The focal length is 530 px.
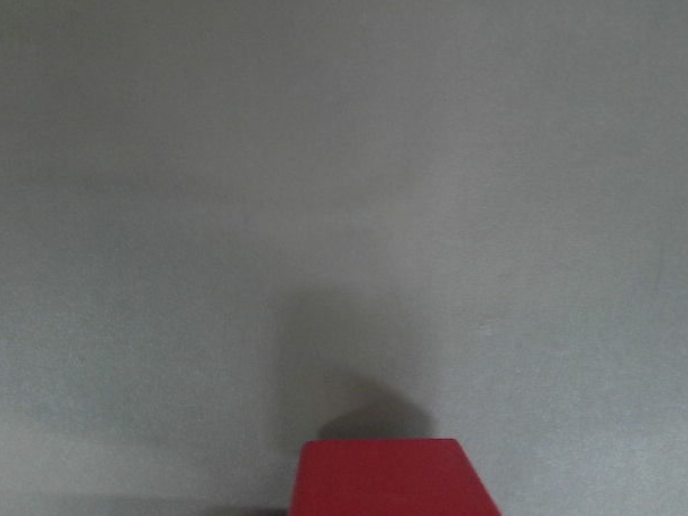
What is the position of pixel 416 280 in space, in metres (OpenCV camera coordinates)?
(0.023, 0.007, 0.170)

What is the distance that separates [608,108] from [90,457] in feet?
0.66

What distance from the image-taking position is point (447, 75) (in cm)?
16.5

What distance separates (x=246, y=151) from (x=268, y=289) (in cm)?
4.3

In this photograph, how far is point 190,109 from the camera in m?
0.16

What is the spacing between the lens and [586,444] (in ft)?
0.58

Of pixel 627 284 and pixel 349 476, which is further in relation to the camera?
pixel 627 284

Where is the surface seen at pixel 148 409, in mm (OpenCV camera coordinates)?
(-62, 48, 168)

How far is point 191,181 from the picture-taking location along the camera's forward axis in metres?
0.16

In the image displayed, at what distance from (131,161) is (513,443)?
0.15 meters

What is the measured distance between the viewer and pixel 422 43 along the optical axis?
0.16 meters

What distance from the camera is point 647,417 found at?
179 mm

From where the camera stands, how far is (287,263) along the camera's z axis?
0.547 feet

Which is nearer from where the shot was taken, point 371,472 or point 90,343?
point 371,472

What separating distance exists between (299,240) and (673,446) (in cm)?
14.7

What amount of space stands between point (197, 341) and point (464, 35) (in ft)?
0.42

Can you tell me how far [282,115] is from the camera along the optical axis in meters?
0.16

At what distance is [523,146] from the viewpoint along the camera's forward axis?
16.9cm

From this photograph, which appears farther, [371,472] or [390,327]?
[390,327]

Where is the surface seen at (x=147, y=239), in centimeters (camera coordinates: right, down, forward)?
(-6.0, -0.6, 16.4)

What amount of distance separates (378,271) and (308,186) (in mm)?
34
